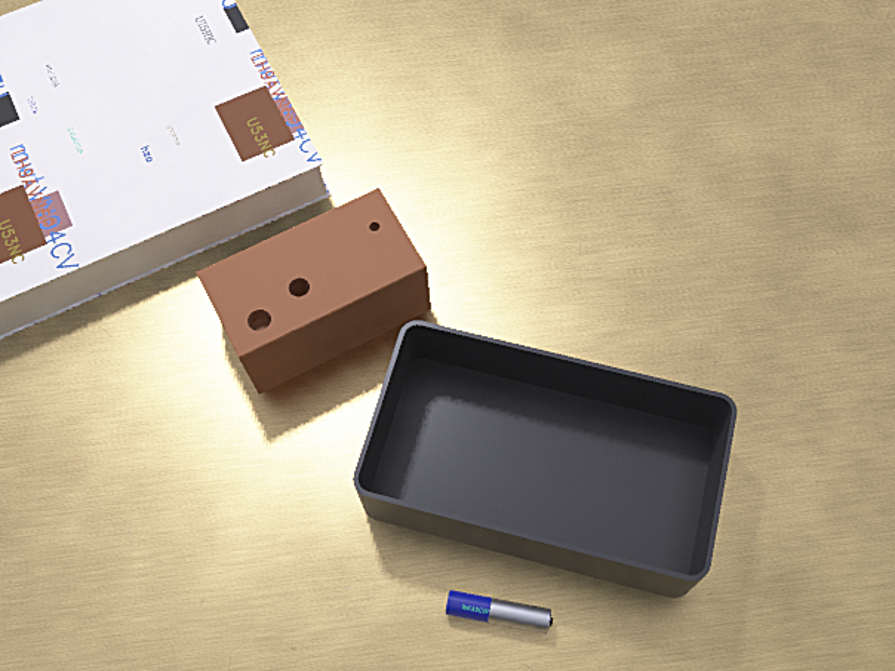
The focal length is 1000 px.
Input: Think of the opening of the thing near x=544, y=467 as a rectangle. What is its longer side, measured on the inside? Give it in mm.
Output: About 145 mm.
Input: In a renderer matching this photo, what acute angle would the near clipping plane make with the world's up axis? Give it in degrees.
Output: About 65 degrees.
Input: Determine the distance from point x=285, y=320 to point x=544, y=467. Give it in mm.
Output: About 133 mm.
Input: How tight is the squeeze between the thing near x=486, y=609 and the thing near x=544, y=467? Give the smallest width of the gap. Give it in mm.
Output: About 19 mm.
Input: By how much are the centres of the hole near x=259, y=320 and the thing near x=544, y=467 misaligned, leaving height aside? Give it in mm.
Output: About 136 mm.
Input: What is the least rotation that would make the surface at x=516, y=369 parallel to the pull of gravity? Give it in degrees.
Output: About 0 degrees.
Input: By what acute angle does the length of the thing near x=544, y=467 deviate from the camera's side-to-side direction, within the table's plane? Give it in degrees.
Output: About 16 degrees.
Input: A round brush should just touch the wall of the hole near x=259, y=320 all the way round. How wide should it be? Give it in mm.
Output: About 10 mm.
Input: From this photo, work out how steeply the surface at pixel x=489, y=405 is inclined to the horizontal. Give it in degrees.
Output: About 0 degrees.
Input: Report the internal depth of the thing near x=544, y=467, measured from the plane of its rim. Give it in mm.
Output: About 37 mm.
